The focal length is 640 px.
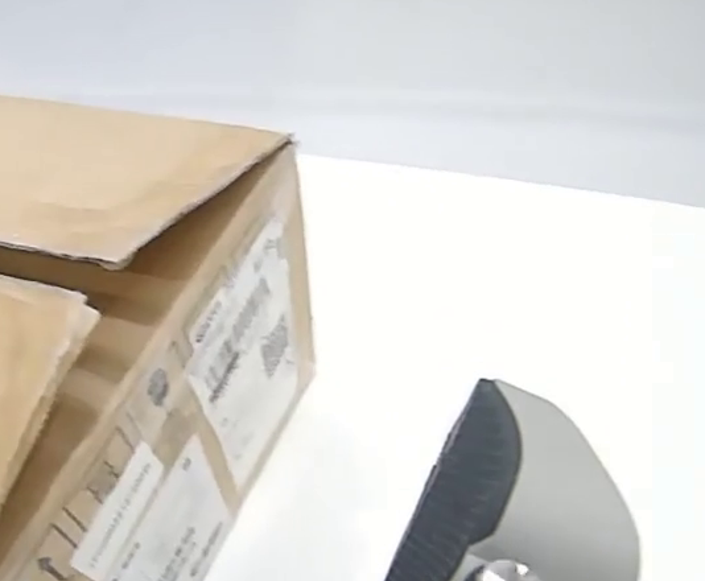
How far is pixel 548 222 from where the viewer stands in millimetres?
456

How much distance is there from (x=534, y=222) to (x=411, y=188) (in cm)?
8.4

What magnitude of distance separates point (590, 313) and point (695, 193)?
1.105m

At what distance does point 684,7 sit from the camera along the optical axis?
1.790 meters

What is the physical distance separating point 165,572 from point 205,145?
0.186 meters

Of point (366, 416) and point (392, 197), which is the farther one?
point (392, 197)

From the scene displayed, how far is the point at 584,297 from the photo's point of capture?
1.362ft

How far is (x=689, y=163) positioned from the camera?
143.8cm

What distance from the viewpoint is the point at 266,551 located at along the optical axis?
0.319 metres

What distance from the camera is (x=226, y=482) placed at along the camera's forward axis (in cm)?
30.2

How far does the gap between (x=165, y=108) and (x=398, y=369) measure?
151.1cm

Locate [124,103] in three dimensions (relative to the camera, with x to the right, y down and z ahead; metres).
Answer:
(-0.617, -0.505, 1.743)

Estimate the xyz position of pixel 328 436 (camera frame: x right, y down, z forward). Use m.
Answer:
(-0.012, 0.087, 0.361)

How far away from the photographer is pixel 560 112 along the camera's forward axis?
156.6 cm

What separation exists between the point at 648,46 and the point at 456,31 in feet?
1.412

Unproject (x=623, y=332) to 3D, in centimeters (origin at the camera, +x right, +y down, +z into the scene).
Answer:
(14.7, 2.8, 39.8)

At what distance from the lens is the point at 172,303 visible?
219 millimetres

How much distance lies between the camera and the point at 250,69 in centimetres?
179.0

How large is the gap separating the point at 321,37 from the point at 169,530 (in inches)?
69.79
